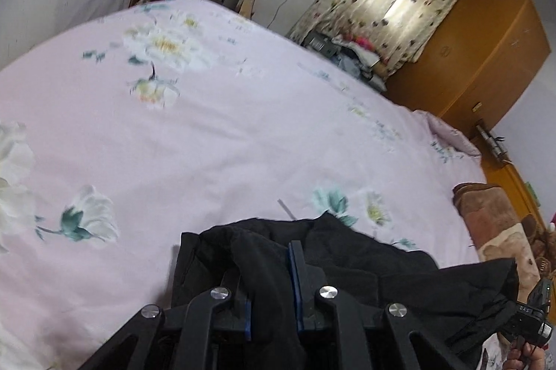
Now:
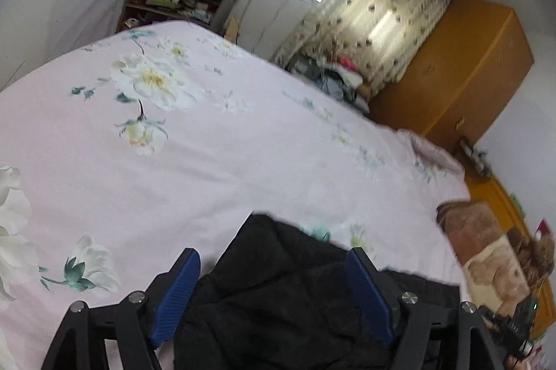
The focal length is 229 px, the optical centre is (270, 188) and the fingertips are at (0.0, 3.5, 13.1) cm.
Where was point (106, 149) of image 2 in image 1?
[115, 104]
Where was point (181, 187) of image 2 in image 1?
[191, 140]
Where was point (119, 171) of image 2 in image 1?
[128, 124]
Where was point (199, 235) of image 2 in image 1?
[209, 187]
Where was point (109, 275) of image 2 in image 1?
[108, 225]
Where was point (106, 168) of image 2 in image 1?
[114, 121]
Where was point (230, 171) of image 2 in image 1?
[243, 129]
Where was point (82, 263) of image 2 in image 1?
[81, 212]
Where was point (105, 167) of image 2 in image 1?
[113, 120]
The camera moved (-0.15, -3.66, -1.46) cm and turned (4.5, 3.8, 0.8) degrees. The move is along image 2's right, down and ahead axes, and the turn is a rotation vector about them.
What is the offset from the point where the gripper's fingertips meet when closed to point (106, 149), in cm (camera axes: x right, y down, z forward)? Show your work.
Same point in image 1: (115, 104)
Lens distortion: too large to triangulate
Depth ≈ 24.3 cm
Right of the camera ≈ -21.8 cm
Down from the camera ≈ -5.3 cm
From the fingertips = (right, down, depth) - fingertips = (-21.8, -5.3, 24.3) - (0.0, 3.5, 13.1) = (-21.8, -8.8, 11.2) cm
If I closed now, would that point be between the fingertips? no
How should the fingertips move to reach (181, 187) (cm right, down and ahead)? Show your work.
Same point in image 1: (191, 140)
Lens distortion: too large to triangulate
Depth ≈ 29.3 cm
Right of the camera ≈ -12.1 cm
Down from the camera ≈ -0.2 cm
From the fingertips = (right, down, depth) - fingertips = (-12.1, -0.2, 29.3) - (0.0, 3.5, 13.1) = (-12.1, -3.7, 16.2) cm
If I closed now, would that point be between the fingertips? no
